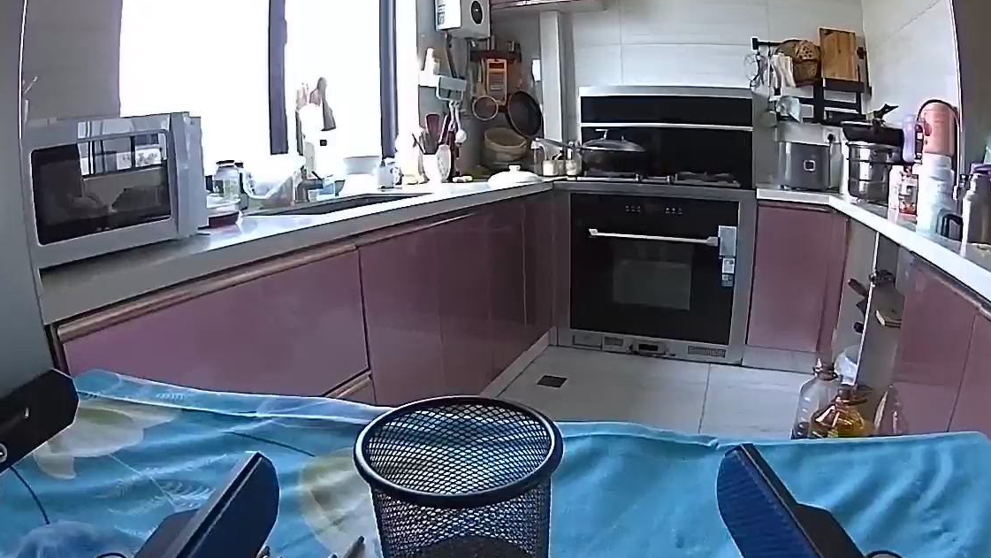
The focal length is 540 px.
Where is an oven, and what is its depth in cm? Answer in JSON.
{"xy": [660, 257], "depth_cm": 231.1}
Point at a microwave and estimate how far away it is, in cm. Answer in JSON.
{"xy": [105, 181], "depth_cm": 77.6}
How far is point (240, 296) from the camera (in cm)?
90.7
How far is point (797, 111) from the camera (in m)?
2.28
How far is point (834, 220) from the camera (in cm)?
192.9
